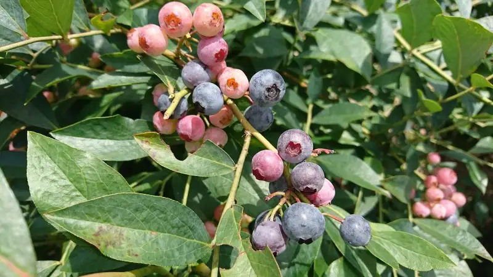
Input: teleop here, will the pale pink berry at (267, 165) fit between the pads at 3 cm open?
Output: Yes.
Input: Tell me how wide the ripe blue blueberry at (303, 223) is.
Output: 1.5 cm.
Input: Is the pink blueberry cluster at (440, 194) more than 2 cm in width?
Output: Yes.
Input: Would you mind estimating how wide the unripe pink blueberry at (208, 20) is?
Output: 1.2 cm.
